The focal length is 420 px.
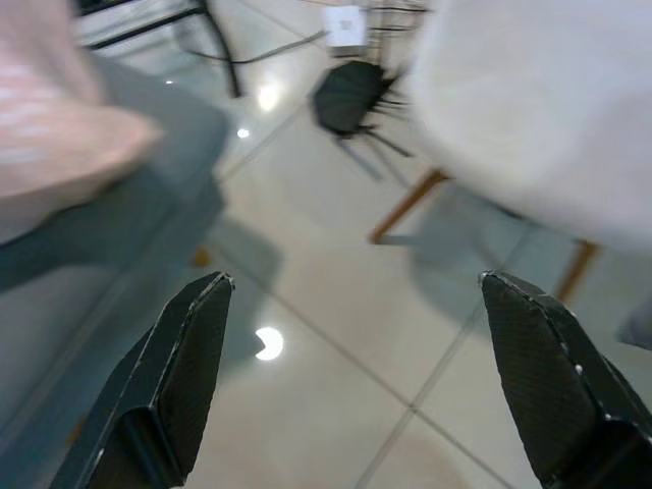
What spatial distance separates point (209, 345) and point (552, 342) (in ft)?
0.228

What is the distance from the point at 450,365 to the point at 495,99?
1.637ft

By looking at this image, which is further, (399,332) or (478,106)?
(399,332)

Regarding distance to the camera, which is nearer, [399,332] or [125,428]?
[125,428]

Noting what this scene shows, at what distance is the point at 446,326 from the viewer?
831 millimetres

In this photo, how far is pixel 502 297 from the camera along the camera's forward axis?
0.099 metres

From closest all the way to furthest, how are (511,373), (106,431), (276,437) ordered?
(106,431)
(511,373)
(276,437)

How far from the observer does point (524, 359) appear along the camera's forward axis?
8.8cm

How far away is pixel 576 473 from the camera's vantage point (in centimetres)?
7.1

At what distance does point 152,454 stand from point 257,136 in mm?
1026

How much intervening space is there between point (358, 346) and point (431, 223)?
1.060ft

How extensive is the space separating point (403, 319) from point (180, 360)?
0.797 meters

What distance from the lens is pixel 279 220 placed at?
933mm

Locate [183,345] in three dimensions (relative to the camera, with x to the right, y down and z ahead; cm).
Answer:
(-2.6, 1.9, 7.7)

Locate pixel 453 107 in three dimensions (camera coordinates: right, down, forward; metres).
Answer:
(0.162, -0.170, 0.528)

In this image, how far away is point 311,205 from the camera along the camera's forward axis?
3.112 feet

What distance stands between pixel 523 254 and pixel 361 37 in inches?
29.37

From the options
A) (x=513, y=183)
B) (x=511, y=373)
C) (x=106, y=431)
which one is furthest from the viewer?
(x=513, y=183)

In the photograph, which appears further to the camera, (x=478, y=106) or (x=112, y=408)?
(x=478, y=106)

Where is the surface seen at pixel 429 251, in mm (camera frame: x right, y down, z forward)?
(223, 21, 901)

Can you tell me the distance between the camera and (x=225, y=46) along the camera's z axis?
98.3 cm

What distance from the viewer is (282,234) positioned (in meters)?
0.918

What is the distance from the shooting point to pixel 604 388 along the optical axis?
0.068m
